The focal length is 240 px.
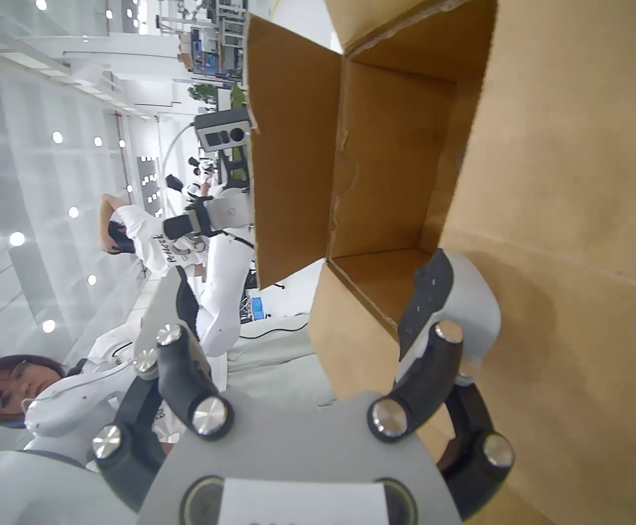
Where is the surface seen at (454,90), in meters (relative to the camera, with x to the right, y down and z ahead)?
(0.177, -0.198, 0.267)

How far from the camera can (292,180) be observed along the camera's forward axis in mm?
246

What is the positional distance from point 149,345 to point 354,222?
0.860 feet

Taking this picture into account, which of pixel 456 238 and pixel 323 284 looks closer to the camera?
pixel 456 238

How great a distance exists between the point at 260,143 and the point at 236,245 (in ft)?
0.854

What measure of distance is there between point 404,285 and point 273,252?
0.492 feet

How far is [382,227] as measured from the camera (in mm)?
322

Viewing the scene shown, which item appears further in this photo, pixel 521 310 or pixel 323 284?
pixel 323 284

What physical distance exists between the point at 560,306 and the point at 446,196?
24.6 centimetres

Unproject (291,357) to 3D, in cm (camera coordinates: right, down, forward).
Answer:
(-5.5, 32.5, 75.3)

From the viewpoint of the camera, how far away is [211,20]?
3.926 m

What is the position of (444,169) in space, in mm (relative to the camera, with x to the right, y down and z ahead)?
(178, -111, 298)

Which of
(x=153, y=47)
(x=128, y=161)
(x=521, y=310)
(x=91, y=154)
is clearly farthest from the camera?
(x=128, y=161)

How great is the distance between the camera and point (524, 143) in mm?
95

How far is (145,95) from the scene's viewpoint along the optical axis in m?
5.327

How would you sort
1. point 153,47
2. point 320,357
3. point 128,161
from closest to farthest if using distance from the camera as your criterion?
1. point 320,357
2. point 153,47
3. point 128,161

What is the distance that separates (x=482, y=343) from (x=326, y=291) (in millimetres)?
252

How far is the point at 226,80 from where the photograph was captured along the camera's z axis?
4.524 meters

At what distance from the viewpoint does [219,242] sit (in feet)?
1.426

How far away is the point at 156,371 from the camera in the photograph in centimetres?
7.4

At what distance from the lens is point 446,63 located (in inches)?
8.44

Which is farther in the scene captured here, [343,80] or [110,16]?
[110,16]

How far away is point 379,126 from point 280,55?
0.129 m
